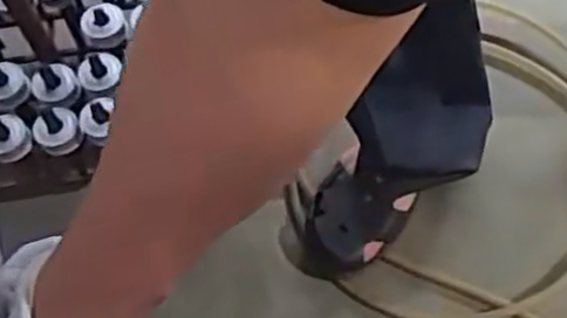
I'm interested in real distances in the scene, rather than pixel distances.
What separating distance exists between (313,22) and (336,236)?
61.6 cm

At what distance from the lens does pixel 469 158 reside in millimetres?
829

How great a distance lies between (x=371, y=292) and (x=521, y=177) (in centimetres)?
22.1

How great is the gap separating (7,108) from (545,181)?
23.08 inches

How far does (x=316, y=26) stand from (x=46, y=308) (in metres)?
0.239

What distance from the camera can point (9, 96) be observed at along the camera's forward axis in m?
0.902

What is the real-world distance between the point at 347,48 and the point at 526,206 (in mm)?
677

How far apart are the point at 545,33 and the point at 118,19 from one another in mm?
494

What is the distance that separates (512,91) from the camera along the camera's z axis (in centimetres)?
94.5

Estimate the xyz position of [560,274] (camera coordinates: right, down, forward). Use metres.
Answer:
(0.293, 0.121, 0.844)

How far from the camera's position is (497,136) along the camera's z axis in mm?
924

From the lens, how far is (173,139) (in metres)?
0.337

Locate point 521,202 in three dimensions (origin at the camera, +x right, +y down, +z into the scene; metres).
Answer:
(0.263, 0.048, 0.888)

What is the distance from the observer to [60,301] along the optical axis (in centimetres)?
41.6

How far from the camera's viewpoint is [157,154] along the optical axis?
1.138 feet

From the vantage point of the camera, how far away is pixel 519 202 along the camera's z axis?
88.8 cm

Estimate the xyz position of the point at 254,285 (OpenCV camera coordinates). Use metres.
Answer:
(-0.030, 0.134, 0.866)

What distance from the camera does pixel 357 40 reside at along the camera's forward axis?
25.8 centimetres
